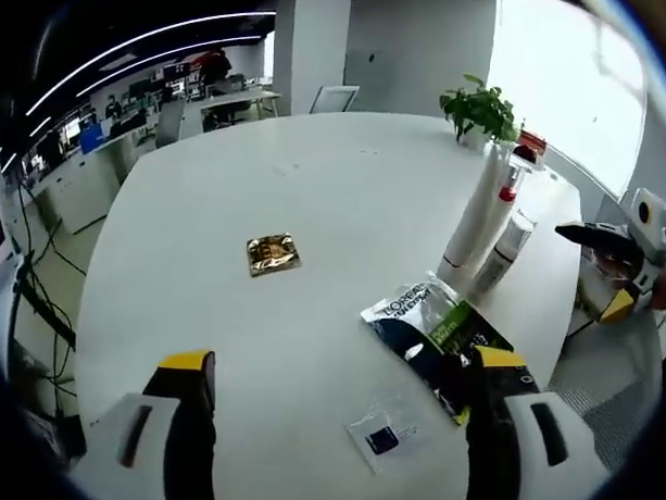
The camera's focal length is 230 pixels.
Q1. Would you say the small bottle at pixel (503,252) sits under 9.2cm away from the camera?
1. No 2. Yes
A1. 1.

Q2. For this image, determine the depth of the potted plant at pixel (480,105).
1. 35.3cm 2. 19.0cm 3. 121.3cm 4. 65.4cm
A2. 4.

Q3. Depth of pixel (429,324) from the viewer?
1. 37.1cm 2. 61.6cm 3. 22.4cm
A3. 3.

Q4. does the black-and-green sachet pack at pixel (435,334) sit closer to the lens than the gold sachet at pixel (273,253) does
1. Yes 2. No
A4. 1.

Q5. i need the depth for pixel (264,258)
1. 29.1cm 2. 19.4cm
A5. 1.

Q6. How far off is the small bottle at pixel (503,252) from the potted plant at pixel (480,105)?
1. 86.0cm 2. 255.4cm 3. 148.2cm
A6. 1.

